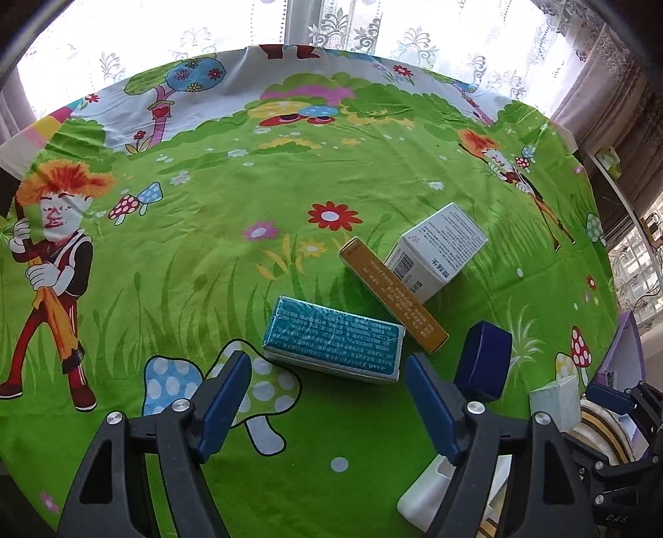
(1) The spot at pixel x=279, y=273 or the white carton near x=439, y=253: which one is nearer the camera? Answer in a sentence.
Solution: Comparing the spot at pixel x=279, y=273 with the white carton near x=439, y=253, the nearer to the camera is the white carton near x=439, y=253.
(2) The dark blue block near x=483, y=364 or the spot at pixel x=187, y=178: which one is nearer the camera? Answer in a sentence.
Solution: Comparing the dark blue block near x=483, y=364 with the spot at pixel x=187, y=178, the nearer to the camera is the dark blue block near x=483, y=364.
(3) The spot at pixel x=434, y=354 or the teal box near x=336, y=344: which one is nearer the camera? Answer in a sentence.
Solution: Comparing the spot at pixel x=434, y=354 with the teal box near x=336, y=344, the nearer to the camera is the teal box near x=336, y=344.
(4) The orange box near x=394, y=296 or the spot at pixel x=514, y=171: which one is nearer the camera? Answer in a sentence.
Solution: Comparing the orange box near x=394, y=296 with the spot at pixel x=514, y=171, the nearer to the camera is the orange box near x=394, y=296.
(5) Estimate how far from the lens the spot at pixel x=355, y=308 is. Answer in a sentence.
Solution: The camera is separated from the spot at pixel x=355, y=308 by 6.5 inches.
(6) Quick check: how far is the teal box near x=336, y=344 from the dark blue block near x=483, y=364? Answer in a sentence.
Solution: Measured in 3D, the distance from the teal box near x=336, y=344 to the dark blue block near x=483, y=364 is 3.7 inches.
